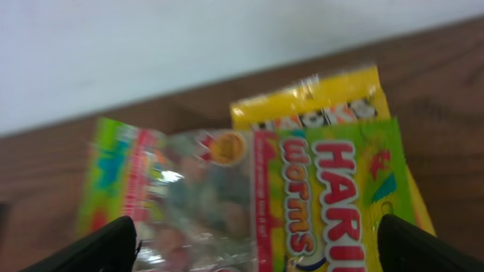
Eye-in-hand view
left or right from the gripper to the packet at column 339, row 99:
Right
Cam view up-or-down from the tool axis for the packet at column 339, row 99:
Up
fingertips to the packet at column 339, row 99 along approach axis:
0.107 m
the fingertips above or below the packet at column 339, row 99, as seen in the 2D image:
Below
